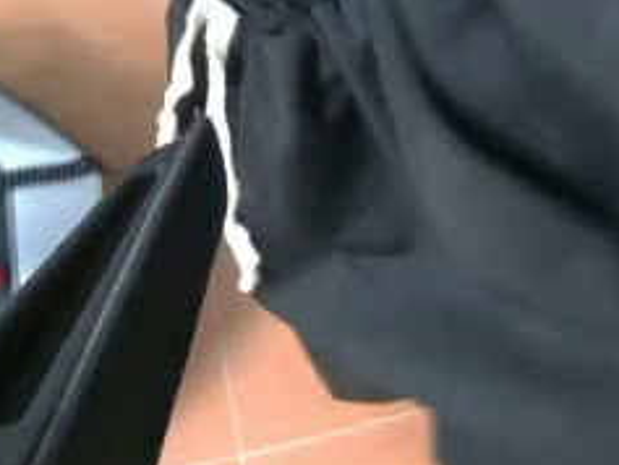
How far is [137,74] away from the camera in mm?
1349

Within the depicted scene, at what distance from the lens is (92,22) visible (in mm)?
1356

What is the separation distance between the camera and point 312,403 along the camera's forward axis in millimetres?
1271

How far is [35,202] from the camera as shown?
3.395 ft

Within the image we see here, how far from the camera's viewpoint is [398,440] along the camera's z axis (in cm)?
127.9

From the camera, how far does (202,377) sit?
1.264 m
